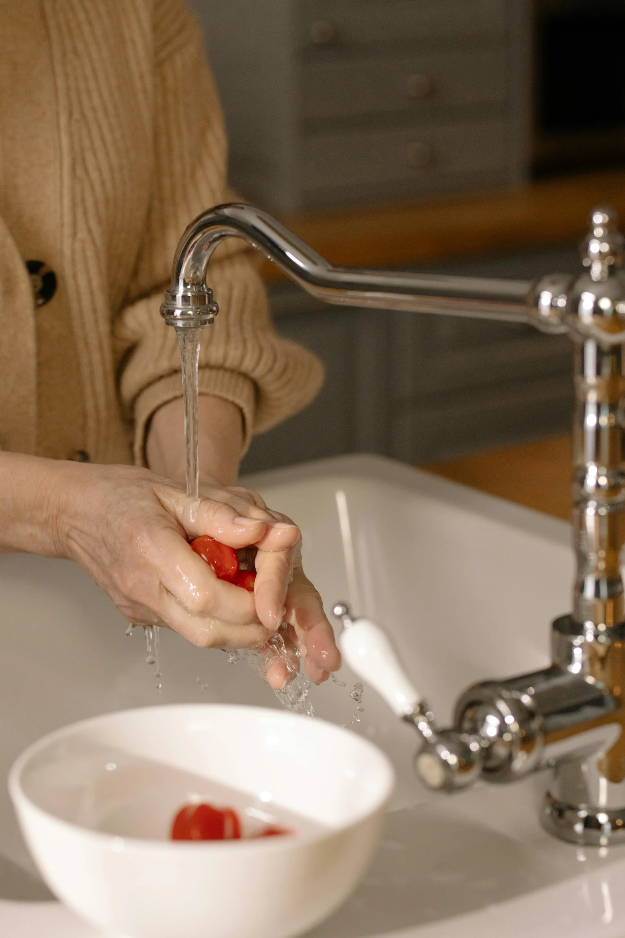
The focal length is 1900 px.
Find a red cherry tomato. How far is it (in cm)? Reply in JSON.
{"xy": [205, 824], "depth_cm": 82.6}
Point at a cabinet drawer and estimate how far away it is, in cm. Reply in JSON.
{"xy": [402, 154], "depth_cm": 296.4}
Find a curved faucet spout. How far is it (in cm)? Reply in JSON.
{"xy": [327, 276], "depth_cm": 92.5}
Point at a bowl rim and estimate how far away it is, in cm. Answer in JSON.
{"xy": [190, 846], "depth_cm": 76.3}
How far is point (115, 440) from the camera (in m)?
1.372
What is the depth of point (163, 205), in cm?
135.9
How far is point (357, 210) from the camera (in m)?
2.924
